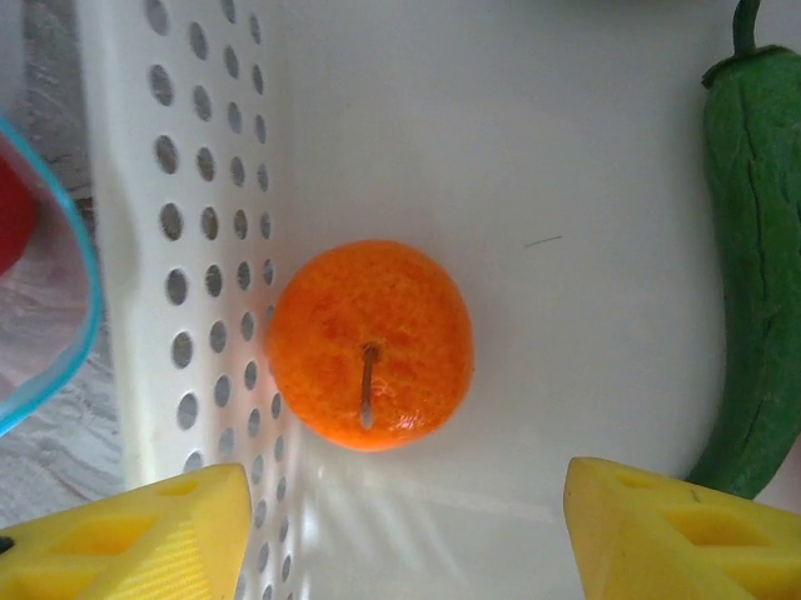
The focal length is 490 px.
Distance from the fingertips to the orange: 0.043 meters.
The lateral correction needed for the green pepper is to the right.
The white perforated basket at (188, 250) lies ahead of the gripper tips, along the gripper axis, by 0.039 meters.
For the fingers to line up with the white perforated basket, the hand should shift 0.051 meters to the left.
The green pepper lies ahead of the gripper tips, along the gripper axis, by 0.055 meters.
In the wrist camera image, the vertical offset of the green pepper from the gripper's pointing line is 0.028 meters up.
